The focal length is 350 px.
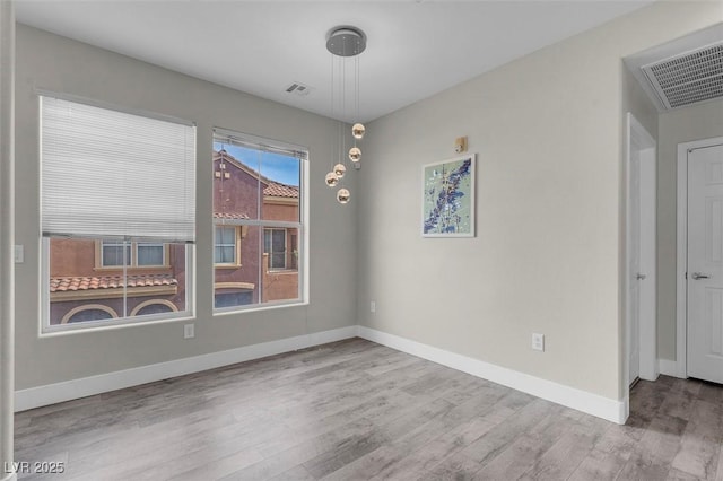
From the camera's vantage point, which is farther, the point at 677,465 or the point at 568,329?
the point at 568,329

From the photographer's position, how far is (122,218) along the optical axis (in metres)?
3.02

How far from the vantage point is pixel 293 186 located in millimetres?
4250

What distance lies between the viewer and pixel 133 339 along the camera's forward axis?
3043 millimetres

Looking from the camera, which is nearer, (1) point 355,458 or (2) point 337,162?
(1) point 355,458

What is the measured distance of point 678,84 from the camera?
2799 millimetres

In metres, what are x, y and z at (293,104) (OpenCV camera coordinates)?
(-0.79, -1.58, 4.04)

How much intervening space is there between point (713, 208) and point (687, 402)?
170cm

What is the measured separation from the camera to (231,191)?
3.71 metres

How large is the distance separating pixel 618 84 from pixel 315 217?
123 inches

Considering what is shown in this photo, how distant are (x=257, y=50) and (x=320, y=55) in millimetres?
525

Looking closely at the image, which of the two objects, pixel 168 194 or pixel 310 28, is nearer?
pixel 310 28

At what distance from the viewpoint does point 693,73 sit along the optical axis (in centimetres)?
265

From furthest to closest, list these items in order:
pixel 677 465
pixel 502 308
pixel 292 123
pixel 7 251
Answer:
pixel 292 123
pixel 502 308
pixel 677 465
pixel 7 251

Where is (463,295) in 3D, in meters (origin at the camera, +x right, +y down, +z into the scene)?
(1.02, 0.54, 3.46)

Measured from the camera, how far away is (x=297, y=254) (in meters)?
4.28

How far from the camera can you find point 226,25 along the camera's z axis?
8.50 feet

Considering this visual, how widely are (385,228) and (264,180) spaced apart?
1.56 meters

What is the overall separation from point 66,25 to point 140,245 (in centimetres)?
177

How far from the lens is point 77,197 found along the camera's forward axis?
2820 mm

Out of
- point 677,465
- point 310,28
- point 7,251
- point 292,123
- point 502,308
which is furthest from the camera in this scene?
point 292,123

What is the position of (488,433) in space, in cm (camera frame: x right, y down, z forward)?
(85, 129, 232)

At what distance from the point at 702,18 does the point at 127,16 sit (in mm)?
3798
